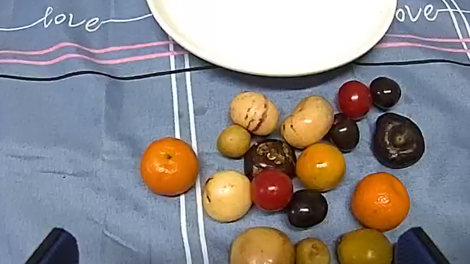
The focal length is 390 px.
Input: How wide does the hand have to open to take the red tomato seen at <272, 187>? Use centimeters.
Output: 3
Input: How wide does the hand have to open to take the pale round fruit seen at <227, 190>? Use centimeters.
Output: 4
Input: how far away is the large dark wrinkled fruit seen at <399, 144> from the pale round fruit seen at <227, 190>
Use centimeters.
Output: 15
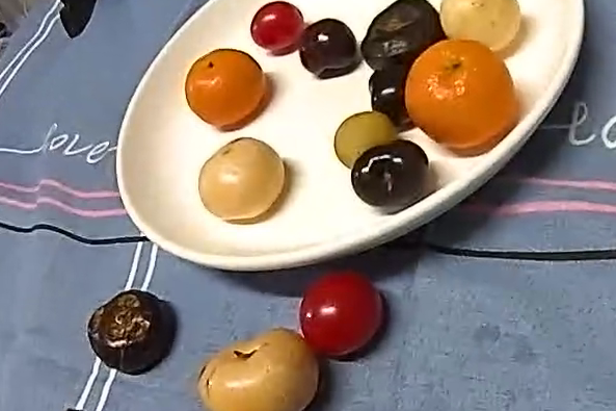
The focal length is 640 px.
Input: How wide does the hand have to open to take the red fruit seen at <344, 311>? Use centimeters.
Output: 3
